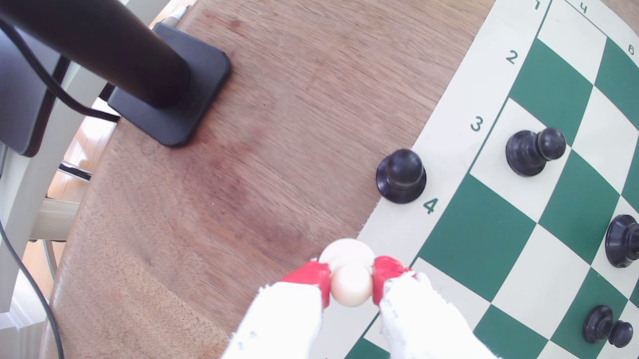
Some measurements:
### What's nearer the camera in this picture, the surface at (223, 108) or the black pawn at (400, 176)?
the black pawn at (400, 176)

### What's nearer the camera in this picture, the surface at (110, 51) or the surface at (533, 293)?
the surface at (110, 51)

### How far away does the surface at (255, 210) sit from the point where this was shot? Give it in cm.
around 15.4 cm

